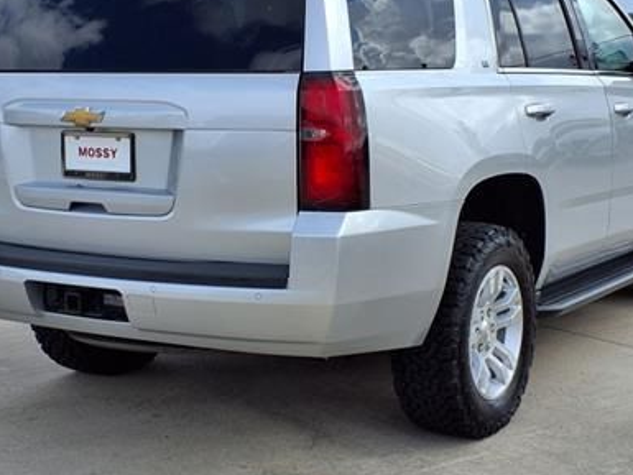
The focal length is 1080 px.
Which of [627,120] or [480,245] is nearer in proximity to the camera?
[480,245]

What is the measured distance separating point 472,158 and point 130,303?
1328 millimetres

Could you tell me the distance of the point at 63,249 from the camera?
392 centimetres

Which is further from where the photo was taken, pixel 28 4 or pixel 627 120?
pixel 627 120

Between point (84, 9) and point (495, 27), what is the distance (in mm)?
1641

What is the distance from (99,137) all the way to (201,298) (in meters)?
0.71

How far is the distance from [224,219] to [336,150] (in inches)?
17.5

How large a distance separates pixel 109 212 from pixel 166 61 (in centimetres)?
56

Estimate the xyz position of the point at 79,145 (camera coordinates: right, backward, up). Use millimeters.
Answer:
(-838, -3818, 326)

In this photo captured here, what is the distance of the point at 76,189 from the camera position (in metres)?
3.82

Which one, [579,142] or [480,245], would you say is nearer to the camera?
[480,245]

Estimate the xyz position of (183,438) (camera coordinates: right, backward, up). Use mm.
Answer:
(-535, -4379, -805)

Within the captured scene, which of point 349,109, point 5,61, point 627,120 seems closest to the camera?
point 349,109

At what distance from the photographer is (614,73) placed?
5.33 m

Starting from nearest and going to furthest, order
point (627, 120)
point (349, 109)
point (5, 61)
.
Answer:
point (349, 109), point (5, 61), point (627, 120)

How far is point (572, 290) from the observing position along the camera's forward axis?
5027mm

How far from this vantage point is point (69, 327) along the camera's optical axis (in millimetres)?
3883

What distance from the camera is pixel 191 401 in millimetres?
4806

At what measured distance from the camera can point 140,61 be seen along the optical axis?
3.77 m

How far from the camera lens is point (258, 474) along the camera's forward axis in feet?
13.1

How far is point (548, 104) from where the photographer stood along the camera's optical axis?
454cm

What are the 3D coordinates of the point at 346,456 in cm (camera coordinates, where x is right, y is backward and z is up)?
(11, -412, -82)

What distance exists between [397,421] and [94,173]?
1625 mm
